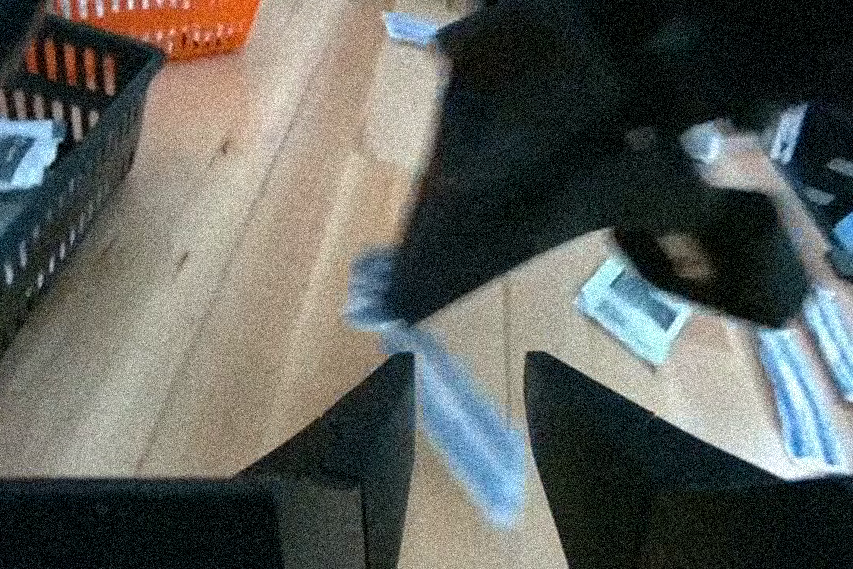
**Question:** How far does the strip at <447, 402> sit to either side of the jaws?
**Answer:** 5 millimetres to the left

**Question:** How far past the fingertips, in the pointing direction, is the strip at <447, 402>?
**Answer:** roughly 22 millimetres

